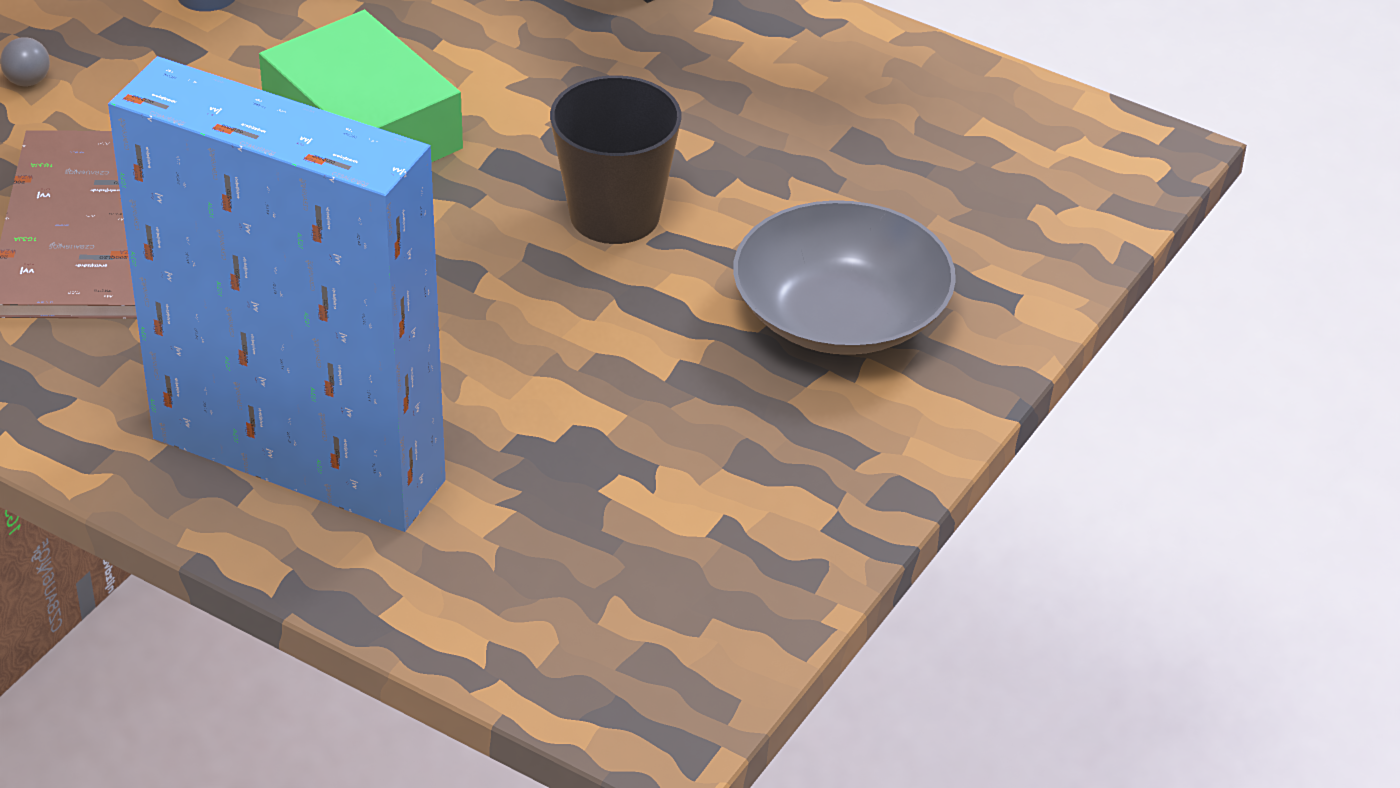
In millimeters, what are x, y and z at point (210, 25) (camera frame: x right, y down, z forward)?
(-370, -279, 2280)

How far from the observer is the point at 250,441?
1904mm

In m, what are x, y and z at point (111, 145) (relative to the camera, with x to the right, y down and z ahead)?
(-0.420, -0.177, 2.151)

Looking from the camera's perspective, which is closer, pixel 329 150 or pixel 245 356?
pixel 329 150

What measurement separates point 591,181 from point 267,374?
0.31 m

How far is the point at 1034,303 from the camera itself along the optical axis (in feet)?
6.79

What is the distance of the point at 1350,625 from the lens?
3.04m

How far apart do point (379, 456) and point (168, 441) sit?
169 millimetres

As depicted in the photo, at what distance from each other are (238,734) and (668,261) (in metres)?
1.00

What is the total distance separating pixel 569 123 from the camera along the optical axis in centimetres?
209.7

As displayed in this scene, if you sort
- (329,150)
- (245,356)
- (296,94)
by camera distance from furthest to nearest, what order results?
1. (296,94)
2. (245,356)
3. (329,150)

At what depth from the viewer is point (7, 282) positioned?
6.689 ft

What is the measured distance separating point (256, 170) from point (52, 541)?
49.10 inches

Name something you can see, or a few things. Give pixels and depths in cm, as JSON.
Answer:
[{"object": "bowl", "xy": [844, 276], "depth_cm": 207.8}, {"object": "box", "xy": [284, 289], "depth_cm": 179.7}]

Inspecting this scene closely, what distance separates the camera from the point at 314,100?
2130 mm

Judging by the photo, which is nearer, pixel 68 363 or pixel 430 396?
pixel 430 396

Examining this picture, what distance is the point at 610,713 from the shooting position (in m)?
1.79

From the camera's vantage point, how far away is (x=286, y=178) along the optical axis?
68.31 inches
